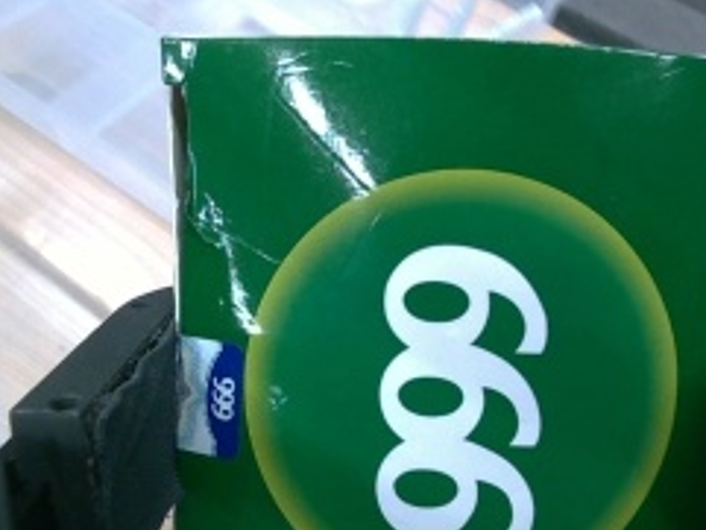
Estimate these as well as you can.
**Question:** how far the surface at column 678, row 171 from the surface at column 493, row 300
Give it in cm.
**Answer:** approx. 2.7 cm

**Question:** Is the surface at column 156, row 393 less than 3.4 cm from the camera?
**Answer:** no

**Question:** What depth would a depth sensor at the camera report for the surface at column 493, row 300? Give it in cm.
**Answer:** approx. 7.7 cm

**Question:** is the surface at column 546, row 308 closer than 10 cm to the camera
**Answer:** yes

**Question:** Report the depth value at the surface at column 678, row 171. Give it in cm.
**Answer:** approx. 7.5 cm

